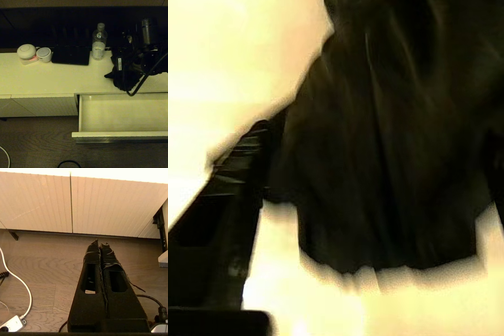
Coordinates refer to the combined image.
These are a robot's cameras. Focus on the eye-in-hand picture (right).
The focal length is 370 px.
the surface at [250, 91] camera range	0.234 m
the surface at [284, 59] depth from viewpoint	0.236 m
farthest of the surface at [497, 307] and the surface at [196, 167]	the surface at [497, 307]
